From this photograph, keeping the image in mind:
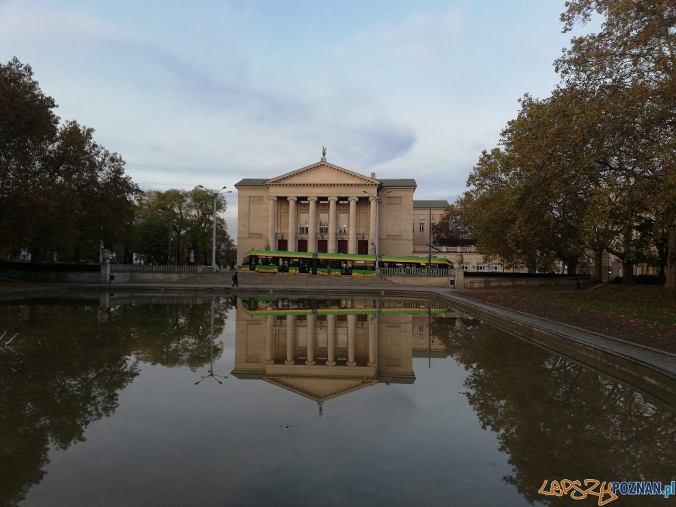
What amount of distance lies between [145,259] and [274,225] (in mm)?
22137

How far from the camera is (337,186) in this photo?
78.2 meters

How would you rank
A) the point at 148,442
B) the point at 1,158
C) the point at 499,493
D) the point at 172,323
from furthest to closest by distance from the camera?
1. the point at 1,158
2. the point at 172,323
3. the point at 148,442
4. the point at 499,493

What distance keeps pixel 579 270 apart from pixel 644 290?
5437 centimetres

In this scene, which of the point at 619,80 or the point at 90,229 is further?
the point at 90,229

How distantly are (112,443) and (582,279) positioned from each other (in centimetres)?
5027

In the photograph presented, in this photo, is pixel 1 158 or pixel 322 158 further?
pixel 322 158

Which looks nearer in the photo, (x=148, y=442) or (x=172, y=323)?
(x=148, y=442)

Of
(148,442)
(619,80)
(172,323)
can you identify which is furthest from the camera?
(619,80)

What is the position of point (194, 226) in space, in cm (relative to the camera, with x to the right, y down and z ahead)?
(-2292, -425, 7350)

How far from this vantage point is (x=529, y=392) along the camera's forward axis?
297 inches

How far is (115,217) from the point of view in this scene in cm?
4341

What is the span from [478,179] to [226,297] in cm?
3222

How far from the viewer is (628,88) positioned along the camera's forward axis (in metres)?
18.7

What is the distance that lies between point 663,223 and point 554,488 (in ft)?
64.1

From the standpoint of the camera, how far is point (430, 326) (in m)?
16.6

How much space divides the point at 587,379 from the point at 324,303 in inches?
718

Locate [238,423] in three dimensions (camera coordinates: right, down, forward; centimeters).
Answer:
(-125, 213, 578)

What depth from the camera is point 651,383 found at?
8.39 meters

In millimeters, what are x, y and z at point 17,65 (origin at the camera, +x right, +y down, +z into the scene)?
(-22999, -13471, 33062)

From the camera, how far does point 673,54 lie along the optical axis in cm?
1873

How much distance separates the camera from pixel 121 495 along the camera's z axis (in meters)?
3.96

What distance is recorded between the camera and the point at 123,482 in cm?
419
